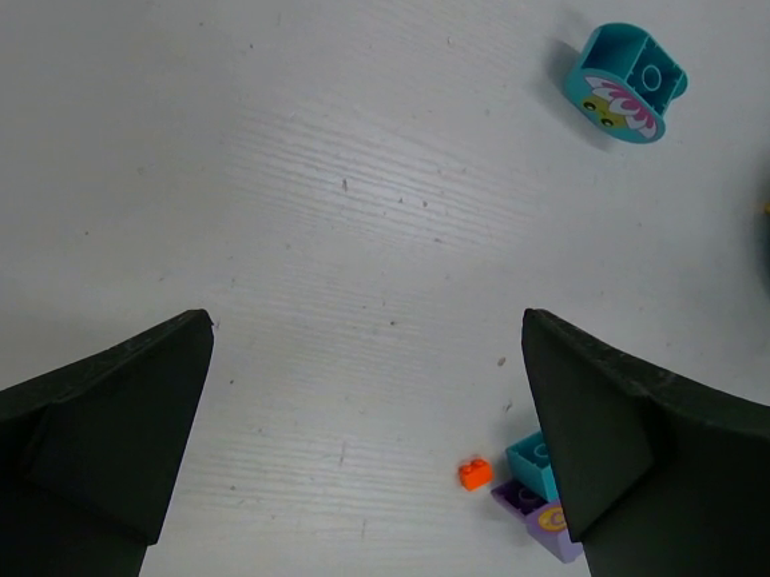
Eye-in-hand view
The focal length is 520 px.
**what is distance of the plain teal brick to the camera
Report lengths in mm. A rough figure will do. Return JSON.**
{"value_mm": 283}

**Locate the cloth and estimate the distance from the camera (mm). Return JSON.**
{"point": null, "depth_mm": null}

**Find a purple brick and give the pixel. Return JSON.**
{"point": [547, 518]}

**Find a tiny orange brick and give the pixel. Return JSON.**
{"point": [475, 473]}

**What's the depth of the printed teal brick in this frame in mm? A rough figure will do. Return JSON.**
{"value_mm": 270}

